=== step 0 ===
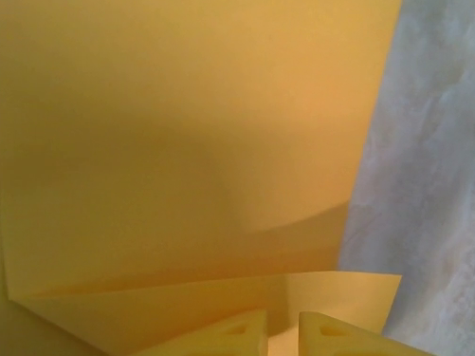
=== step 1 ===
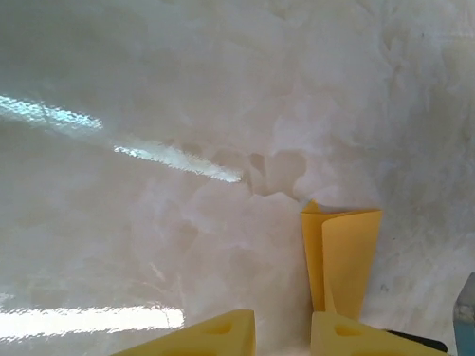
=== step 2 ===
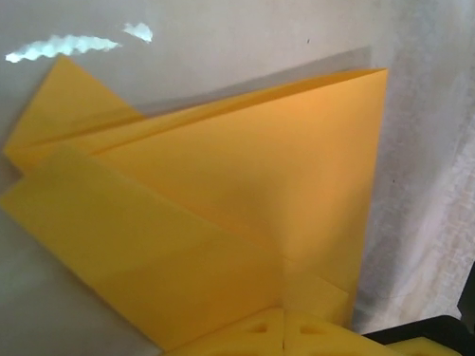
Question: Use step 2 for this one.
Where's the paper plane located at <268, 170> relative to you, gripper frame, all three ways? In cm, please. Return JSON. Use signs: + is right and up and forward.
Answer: {"right_cm": -0.3, "up_cm": 4.4, "forward_cm": -0.2}

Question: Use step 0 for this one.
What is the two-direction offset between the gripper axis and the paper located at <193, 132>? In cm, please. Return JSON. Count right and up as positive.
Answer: {"right_cm": -2.0, "up_cm": 4.8}

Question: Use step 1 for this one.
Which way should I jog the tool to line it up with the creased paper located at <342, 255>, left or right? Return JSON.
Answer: {"answer": "right"}

